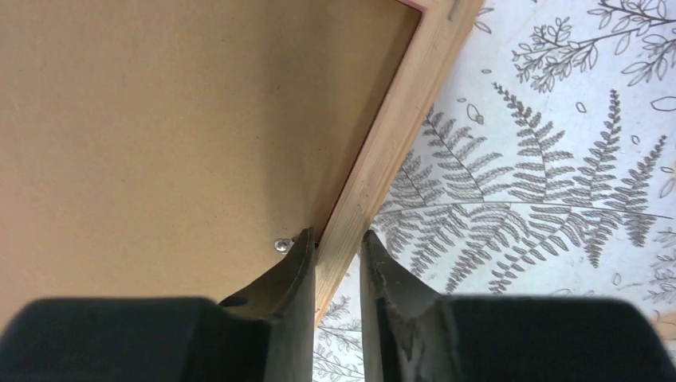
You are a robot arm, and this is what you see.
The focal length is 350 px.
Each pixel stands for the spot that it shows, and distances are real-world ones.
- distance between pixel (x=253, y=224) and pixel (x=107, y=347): 13.4cm
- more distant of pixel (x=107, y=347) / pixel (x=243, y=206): Pixel (x=243, y=206)
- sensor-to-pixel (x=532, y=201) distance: 14.7cm
